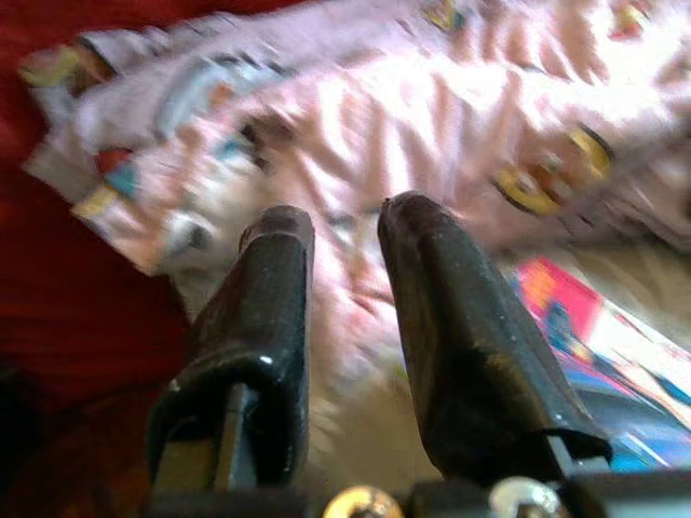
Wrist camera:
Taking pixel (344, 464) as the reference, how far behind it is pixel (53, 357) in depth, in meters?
approximately 0.480 m
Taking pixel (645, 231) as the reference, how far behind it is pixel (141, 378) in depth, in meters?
approximately 0.496 m
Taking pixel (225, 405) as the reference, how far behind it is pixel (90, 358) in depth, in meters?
approximately 0.703 m
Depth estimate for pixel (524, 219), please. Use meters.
approximately 0.318 m
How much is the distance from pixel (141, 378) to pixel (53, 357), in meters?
approximately 0.151 m
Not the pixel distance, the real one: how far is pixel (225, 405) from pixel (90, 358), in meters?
approximately 0.842 m
